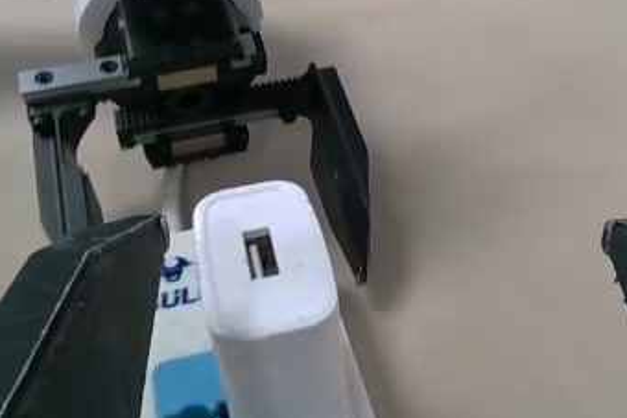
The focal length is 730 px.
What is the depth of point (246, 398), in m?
0.149
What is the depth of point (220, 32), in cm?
22.5
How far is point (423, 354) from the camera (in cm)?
20.7
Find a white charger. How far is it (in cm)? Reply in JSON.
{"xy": [266, 269], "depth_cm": 15.9}
